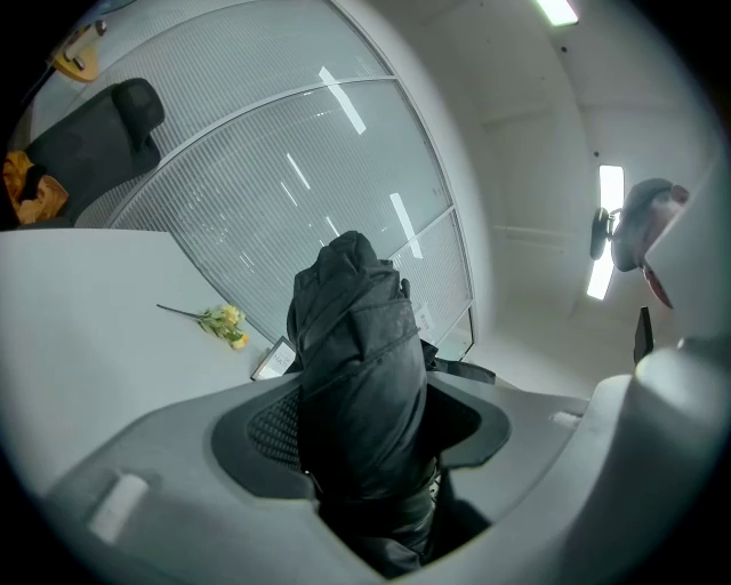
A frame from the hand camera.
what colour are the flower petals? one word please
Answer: yellow
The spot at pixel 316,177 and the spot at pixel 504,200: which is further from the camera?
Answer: The spot at pixel 504,200.
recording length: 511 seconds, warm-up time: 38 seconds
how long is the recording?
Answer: 511 seconds
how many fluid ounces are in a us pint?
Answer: 16 us fluid ounces
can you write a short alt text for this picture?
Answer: a fisheye view of a gripper around a dark folded bundle, next to a white table in an office-like room.
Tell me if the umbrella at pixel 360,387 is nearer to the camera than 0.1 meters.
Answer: Yep.
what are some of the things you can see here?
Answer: black folded fabric bundle, flowers, chair, white table, glass panels
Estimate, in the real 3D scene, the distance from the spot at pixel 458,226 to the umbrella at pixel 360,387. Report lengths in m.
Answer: About 1.691 meters.
